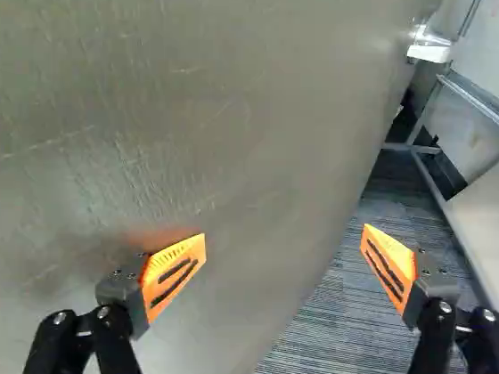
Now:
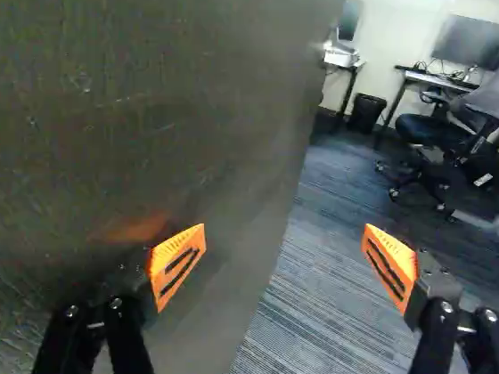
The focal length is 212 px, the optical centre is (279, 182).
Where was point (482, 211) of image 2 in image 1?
[400, 137]
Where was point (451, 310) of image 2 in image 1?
on the gripper
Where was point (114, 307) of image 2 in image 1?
on the gripper
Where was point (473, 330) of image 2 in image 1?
on the gripper
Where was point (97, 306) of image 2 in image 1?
on the gripper
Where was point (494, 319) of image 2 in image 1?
on the gripper
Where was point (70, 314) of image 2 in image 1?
on the gripper
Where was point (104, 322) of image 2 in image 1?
on the gripper
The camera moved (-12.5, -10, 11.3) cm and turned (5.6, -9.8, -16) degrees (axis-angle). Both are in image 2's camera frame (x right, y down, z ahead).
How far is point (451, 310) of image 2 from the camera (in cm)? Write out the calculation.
Match in image 1: it moves with the camera, so can't triangulate
Depth: about 10.2 cm
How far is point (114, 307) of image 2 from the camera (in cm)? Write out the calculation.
Match in image 1: it moves with the camera, so can't triangulate
Depth: about 10.0 cm
